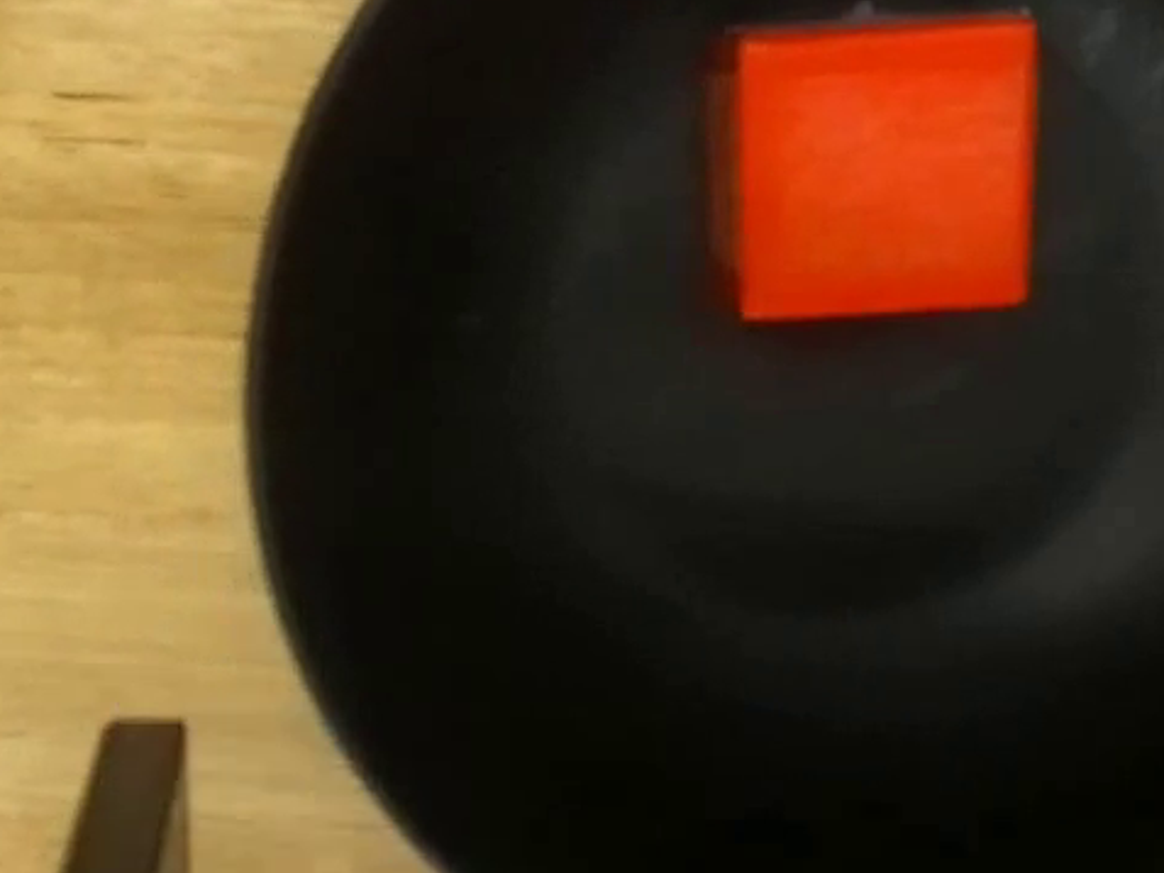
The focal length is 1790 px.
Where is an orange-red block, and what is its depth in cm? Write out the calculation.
Pixel: (889, 167)
Edges: (726, 179), (1033, 159)
Size in pixels = sqrt((1033 - 726)**2 + (179 - 159)**2) = 308 px
True size ~ 3.9 cm
Depth = focal length * true size / size in pixels = 1790 * 3.9 / 308 = 22.7 cm
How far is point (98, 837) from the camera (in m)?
0.133
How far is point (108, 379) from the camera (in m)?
0.275
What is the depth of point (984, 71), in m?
0.226
